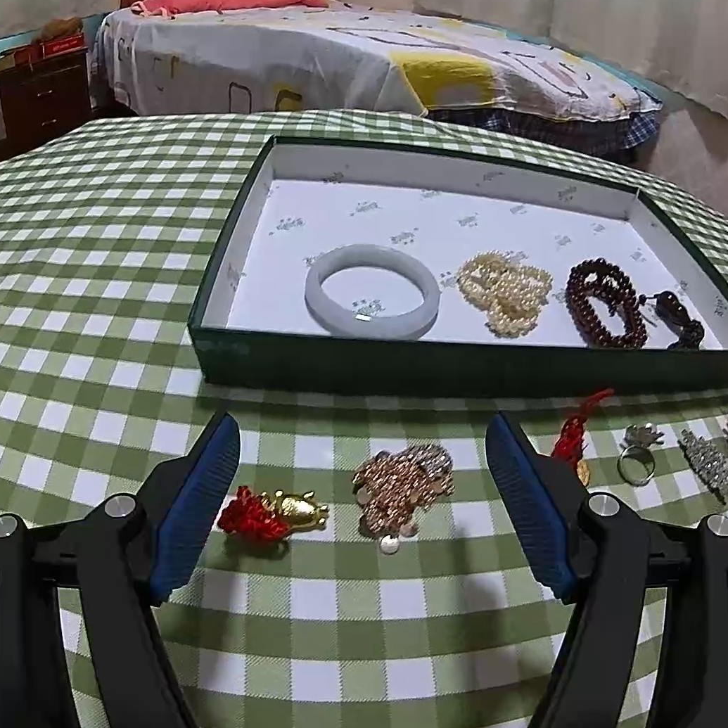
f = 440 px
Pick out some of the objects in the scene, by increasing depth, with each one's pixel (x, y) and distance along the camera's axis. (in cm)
1. red cord gold charm: [265, 518], 12.6 cm
2. rose gold beaded jewelry: [390, 487], 14.2 cm
3. red cord gold charm: [568, 446], 15.0 cm
4. white jade bangle: [339, 321], 20.1 cm
5. dark red bead bracelet: [600, 278], 24.7 cm

